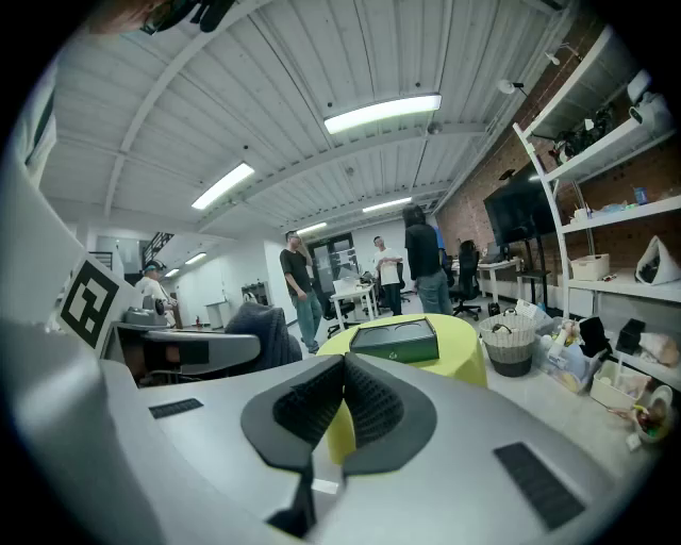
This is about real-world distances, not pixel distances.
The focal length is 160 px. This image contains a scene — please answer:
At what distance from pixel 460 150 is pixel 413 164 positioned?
1.05 metres

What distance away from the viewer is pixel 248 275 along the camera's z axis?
13.807 ft

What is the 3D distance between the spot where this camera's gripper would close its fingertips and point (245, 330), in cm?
10.6

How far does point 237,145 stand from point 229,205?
151.4 centimetres

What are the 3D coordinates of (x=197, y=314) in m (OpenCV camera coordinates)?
(-5.421, 1.379, 4.593)

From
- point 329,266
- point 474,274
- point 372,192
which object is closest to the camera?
point 474,274

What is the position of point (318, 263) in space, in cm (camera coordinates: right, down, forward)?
(-96.0, -46.7, 561.8)

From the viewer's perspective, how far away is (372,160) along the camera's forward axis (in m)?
2.62

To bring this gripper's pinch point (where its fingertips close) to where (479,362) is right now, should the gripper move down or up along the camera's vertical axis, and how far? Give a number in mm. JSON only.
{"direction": "down", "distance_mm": 201}

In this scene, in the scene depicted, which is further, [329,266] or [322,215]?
[329,266]

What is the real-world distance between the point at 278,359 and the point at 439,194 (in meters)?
5.74

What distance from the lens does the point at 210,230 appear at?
3.52 m

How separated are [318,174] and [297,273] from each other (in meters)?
2.00

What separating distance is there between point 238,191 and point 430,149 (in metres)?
3.73

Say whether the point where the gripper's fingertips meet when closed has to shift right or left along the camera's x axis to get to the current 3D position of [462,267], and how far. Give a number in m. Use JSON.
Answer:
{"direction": "right", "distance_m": 1.765}

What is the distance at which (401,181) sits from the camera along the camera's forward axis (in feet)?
11.58

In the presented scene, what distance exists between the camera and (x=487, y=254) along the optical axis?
2.26m

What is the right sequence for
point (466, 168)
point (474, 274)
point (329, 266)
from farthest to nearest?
1. point (329, 266)
2. point (466, 168)
3. point (474, 274)

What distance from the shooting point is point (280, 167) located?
2.33 meters

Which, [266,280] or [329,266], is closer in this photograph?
[266,280]

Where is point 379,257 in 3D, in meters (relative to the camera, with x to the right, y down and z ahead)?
(0.609, -0.359, 2.905)

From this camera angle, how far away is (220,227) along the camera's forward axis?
3610 mm

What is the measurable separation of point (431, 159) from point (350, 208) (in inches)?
92.49

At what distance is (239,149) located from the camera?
1.67 metres

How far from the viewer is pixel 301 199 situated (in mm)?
3530

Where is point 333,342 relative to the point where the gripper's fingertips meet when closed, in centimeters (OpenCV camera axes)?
(-5.0, 24.9, 60.7)
